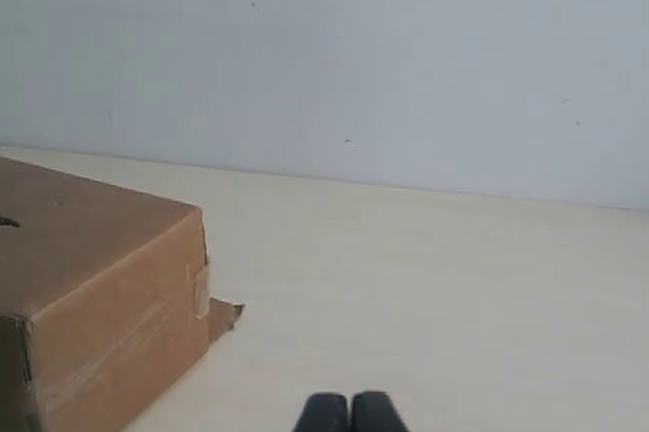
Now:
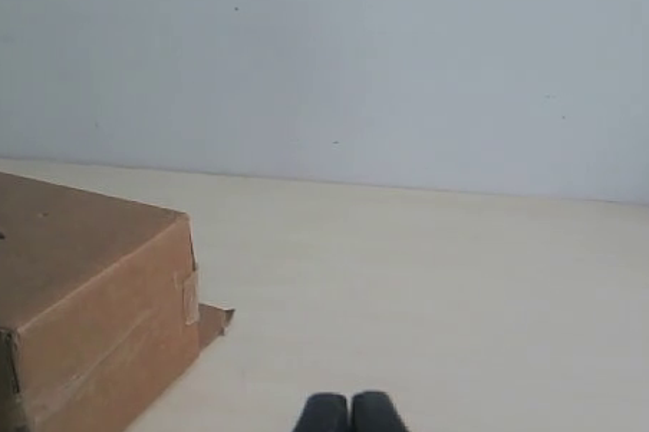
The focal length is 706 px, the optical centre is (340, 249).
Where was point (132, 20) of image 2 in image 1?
[149, 13]
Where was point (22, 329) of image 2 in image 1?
[35, 317]
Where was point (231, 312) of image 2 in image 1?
[241, 307]
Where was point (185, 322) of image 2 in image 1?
[196, 315]
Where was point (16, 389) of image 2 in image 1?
[28, 377]
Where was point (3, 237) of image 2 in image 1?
[18, 225]
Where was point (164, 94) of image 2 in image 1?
[179, 87]
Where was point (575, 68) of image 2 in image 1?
[591, 72]
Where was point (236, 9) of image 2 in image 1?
[253, 4]
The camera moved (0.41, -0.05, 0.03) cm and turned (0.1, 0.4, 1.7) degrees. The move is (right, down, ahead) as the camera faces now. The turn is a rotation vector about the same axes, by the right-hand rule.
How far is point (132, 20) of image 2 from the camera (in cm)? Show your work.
Same point in image 1: (149, 13)
Lens distortion: small
With the camera's turn undone = (149, 13) rotated by (-0.1, -0.4, -1.7) degrees = (137, 20)
Disparity in x = 137 - 132 = 5 px, too small to triangulate
Depth ≈ 64.9 cm
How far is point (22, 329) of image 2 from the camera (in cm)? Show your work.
Same point in image 1: (35, 317)
Lens distortion: small
With the camera's turn undone = (35, 317) rotated by (-0.1, -0.4, -1.7) degrees = (31, 328)
Disparity in x = 31 - 22 = 9 px, too small to triangulate
Depth ≈ 31.2 cm
